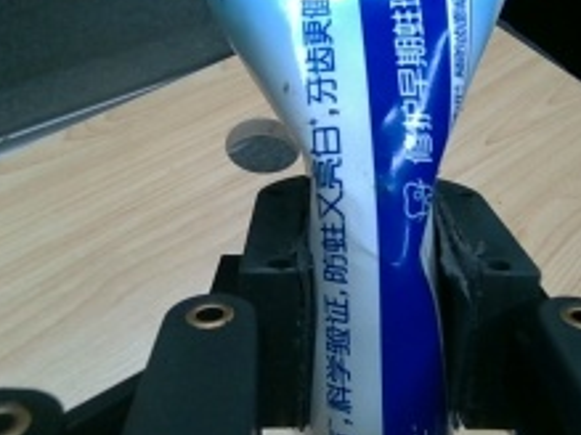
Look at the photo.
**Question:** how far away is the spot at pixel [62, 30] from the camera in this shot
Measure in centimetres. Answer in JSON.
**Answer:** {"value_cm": 136.8}

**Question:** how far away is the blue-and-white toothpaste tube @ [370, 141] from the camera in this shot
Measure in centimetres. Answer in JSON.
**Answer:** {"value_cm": 8.1}

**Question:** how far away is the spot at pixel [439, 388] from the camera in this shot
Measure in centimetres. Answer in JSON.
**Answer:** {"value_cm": 8.4}

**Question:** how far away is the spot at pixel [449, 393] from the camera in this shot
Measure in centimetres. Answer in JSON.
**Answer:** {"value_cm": 8.4}

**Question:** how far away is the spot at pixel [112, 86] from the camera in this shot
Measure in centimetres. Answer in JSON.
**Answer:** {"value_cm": 128.0}

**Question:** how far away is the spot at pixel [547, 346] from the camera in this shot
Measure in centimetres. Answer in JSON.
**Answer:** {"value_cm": 6.8}

